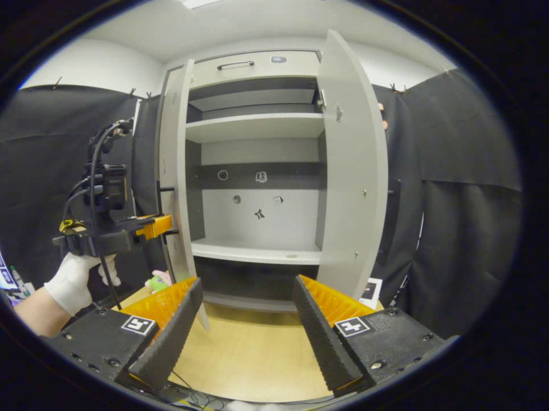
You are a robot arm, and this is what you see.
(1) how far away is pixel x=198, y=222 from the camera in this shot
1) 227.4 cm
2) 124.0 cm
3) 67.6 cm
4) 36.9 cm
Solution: 3)
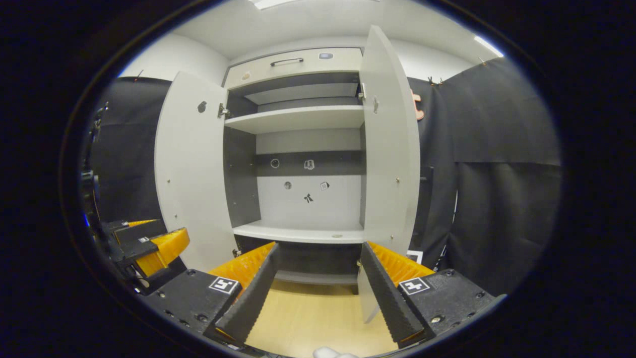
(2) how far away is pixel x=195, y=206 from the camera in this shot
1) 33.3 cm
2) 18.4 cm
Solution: 1)
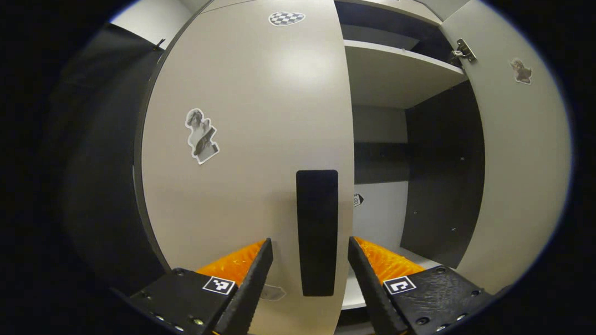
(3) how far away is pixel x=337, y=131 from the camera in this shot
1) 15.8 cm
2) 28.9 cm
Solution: 1)
